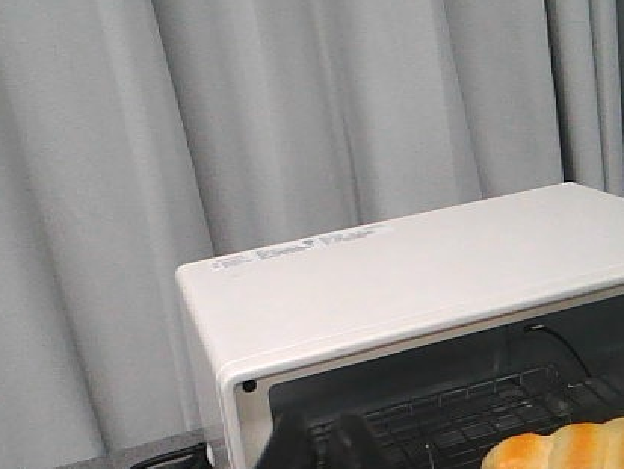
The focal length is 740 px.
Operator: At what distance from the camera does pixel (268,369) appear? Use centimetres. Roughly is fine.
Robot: ~39 cm
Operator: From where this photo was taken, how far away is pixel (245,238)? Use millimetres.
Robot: ~728 mm
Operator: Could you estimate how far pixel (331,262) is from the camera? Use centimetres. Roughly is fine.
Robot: ~53 cm
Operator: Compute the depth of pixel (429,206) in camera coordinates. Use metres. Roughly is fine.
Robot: ~0.74 m
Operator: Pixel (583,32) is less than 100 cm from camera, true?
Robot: yes
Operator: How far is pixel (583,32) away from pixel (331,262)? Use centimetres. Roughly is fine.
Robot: ~41 cm
